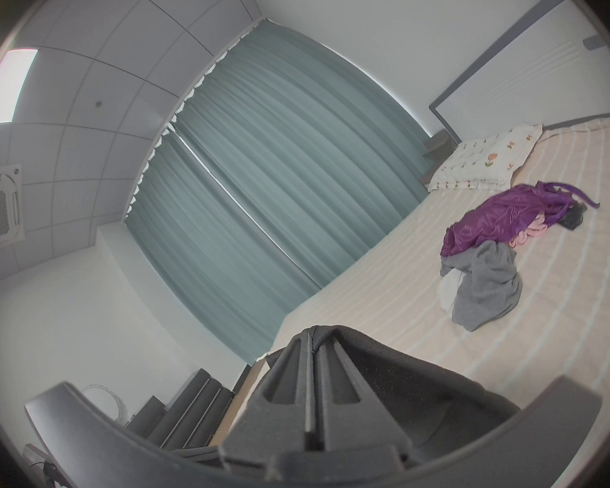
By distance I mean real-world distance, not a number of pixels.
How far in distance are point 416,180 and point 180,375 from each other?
3299 millimetres

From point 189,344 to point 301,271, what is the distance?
1714 mm

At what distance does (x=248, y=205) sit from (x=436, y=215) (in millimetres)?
1483

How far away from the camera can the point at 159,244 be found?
1965 mm

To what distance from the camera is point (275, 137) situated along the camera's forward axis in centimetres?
144.4

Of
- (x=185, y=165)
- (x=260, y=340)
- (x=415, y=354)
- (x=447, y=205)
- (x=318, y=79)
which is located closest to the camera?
(x=415, y=354)

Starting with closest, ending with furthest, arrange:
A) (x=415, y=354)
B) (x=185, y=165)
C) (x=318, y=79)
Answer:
(x=415, y=354) < (x=318, y=79) < (x=185, y=165)

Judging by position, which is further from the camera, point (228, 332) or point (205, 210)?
point (228, 332)

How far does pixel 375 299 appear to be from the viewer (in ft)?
2.318

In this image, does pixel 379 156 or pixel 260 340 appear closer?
pixel 379 156

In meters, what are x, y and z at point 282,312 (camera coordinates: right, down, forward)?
(-0.236, 0.726, 1.843)

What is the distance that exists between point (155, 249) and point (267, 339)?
1890 millimetres

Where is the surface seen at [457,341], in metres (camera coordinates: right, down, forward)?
(0.342, 0.221, 0.295)

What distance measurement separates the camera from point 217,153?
1.561 metres

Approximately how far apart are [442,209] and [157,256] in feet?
9.893

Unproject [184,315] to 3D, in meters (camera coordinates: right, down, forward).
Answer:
(-1.594, 0.945, 2.015)

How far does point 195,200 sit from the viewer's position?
1717 mm

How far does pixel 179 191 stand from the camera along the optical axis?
1734 mm

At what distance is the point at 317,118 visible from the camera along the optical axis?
4.429ft

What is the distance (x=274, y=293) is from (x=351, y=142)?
62.84 inches

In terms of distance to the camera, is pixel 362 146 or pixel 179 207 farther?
pixel 179 207

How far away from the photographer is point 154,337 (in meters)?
1.702

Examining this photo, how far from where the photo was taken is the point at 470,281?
1.024 feet
